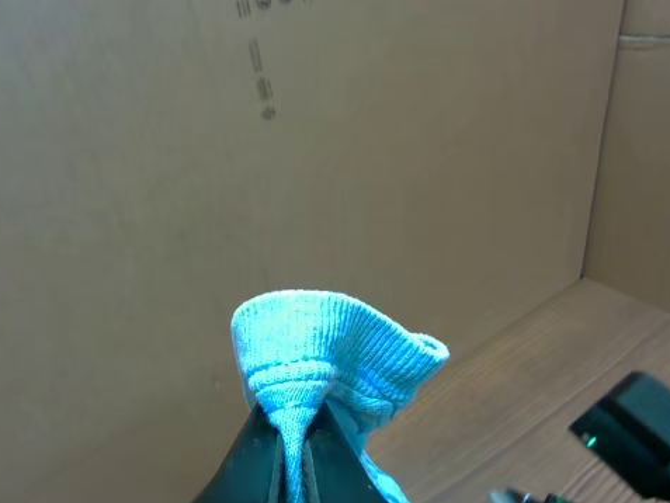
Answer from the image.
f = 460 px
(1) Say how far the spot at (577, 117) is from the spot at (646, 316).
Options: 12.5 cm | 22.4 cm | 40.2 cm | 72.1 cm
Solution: 40.2 cm
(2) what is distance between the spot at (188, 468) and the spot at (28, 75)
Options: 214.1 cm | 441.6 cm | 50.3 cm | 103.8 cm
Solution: 50.3 cm
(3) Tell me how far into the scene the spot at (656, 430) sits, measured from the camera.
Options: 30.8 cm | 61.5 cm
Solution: 30.8 cm
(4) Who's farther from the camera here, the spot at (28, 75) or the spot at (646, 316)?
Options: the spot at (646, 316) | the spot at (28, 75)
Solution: the spot at (646, 316)
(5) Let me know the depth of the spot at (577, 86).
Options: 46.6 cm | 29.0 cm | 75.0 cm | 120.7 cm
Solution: 75.0 cm
